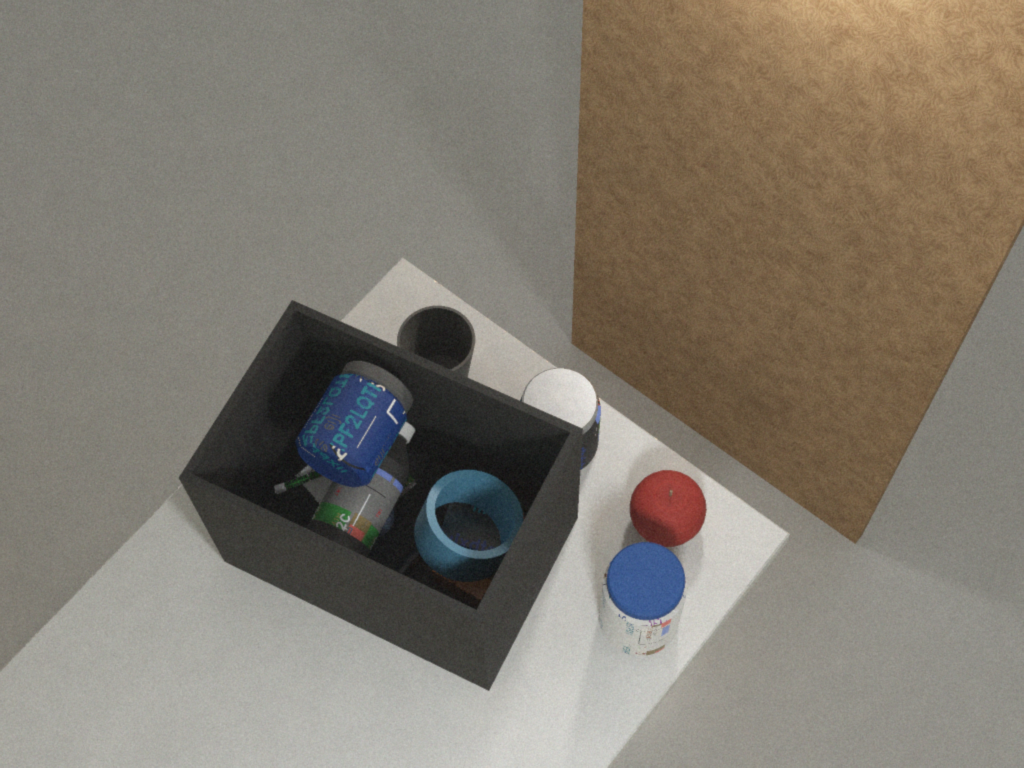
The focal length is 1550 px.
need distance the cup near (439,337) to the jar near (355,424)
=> 0.27 meters
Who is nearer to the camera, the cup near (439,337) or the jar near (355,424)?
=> the jar
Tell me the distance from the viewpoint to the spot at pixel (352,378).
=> 1.41 meters
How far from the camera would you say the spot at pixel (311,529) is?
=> 1.44 meters
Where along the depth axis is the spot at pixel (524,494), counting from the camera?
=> 1.57 meters
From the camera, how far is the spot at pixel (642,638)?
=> 1.46 meters
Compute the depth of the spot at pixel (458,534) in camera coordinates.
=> 1.47 meters
